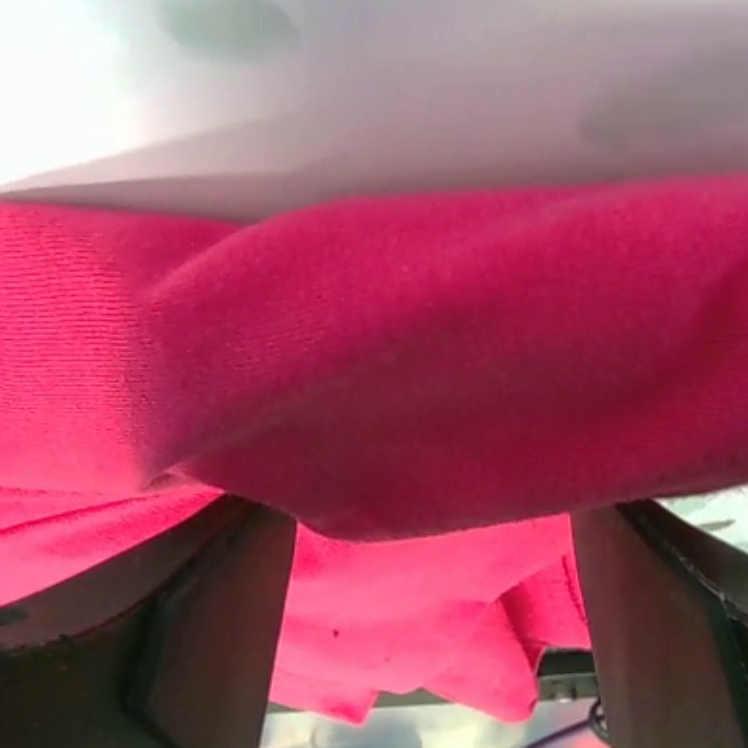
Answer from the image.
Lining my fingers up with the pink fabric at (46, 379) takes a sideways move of 0.049 m left.
